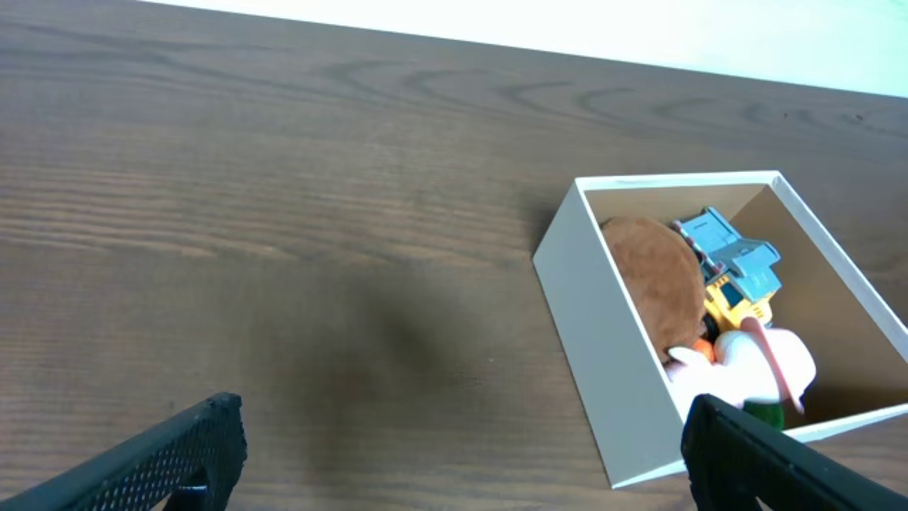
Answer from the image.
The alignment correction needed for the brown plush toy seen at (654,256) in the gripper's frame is 138 mm right and 68 mm down.
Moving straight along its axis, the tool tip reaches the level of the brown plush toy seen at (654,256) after 217 mm.
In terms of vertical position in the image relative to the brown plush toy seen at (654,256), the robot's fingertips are further down.
